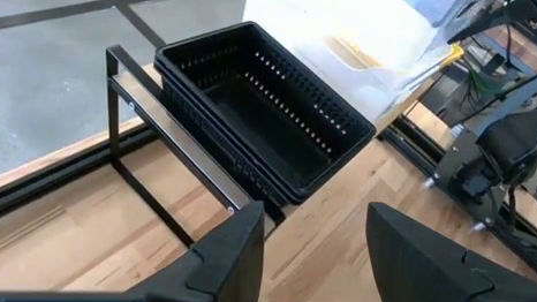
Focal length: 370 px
Q1. Is the target, the black basket @ (266,110), left or right of where the fingers are?
A1. left

Q2. How far must I push the gripper forward so the fingertips line up with the black basket @ (266,110) in centimeters?
A2. around 25.6 cm

